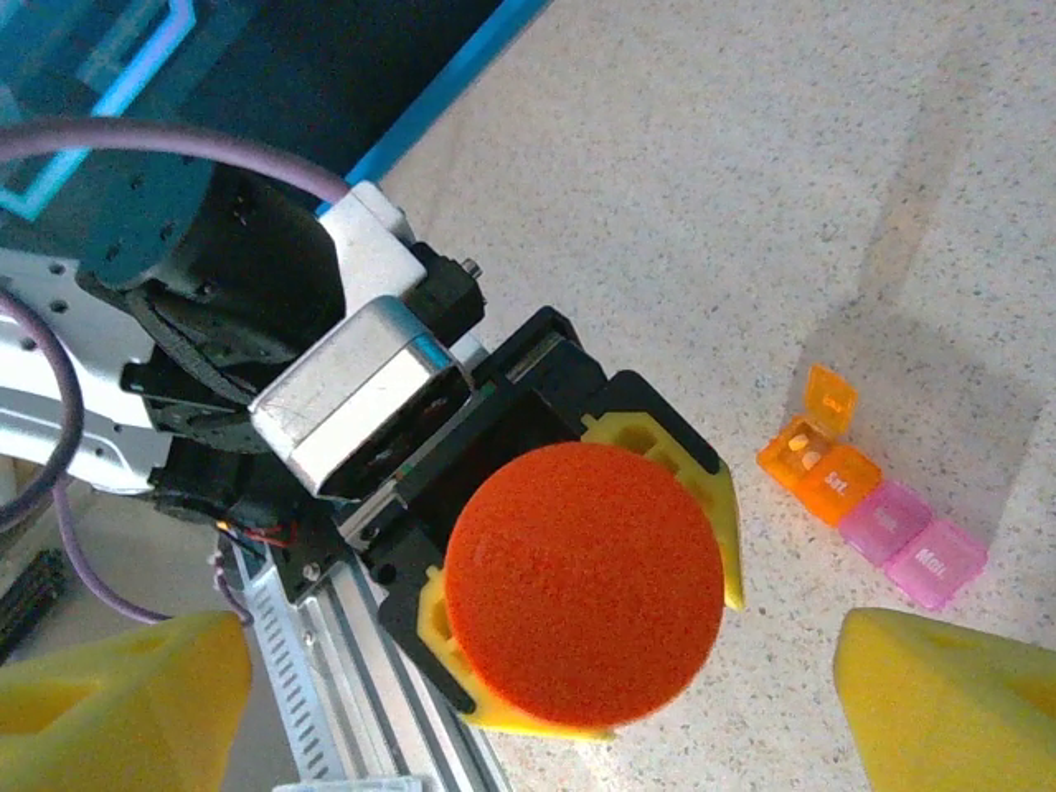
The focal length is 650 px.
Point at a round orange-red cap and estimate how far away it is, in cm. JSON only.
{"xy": [584, 565], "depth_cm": 11.2}
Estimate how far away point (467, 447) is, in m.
0.191
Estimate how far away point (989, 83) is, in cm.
39.7
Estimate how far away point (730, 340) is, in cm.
42.5
